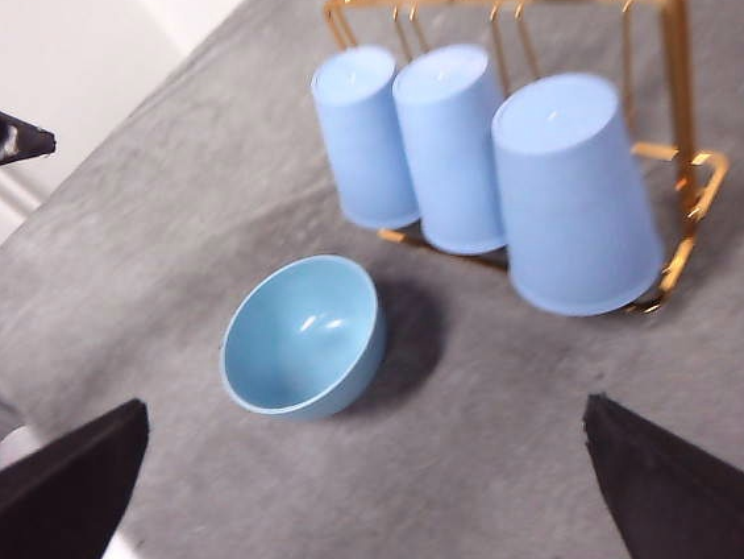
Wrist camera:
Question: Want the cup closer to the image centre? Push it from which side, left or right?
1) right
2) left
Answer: 1) right

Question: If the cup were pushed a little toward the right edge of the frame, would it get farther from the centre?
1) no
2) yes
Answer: 2) yes

